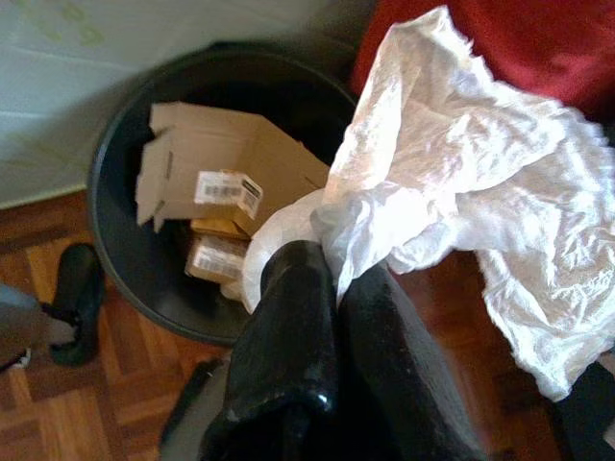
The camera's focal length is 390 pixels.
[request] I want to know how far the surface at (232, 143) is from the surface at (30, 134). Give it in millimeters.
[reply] 238 millimeters or so.
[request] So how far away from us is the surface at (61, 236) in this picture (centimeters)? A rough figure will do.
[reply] Around 67 centimeters.
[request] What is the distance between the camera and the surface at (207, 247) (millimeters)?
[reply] Roughly 502 millimeters from the viewpoint.
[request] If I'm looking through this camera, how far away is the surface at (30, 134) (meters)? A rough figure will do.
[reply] 0.46 meters or so.
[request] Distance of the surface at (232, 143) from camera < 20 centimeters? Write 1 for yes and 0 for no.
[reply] 0
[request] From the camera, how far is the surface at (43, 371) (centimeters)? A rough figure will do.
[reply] Roughly 67 centimeters.
